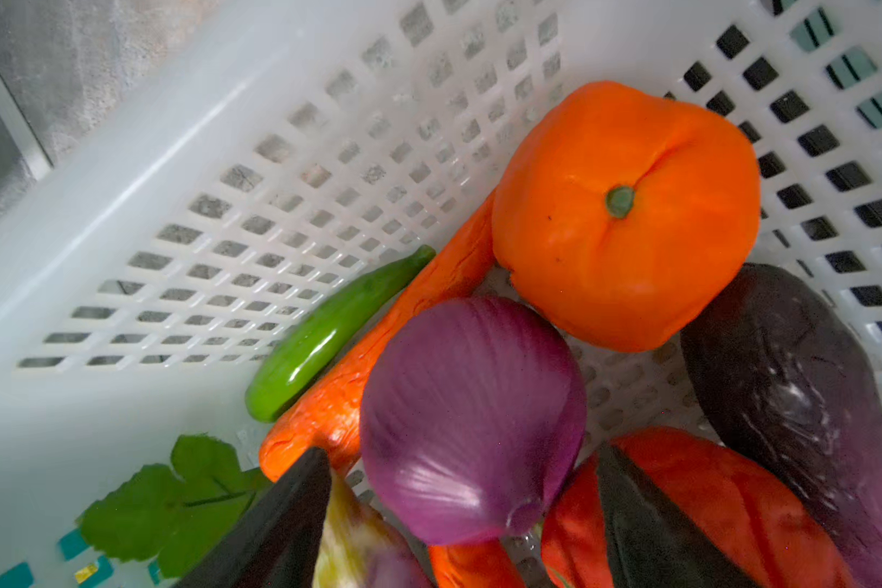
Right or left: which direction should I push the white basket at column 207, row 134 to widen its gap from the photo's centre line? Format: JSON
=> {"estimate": "left"}
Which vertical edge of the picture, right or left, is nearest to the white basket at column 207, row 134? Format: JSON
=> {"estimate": "left"}
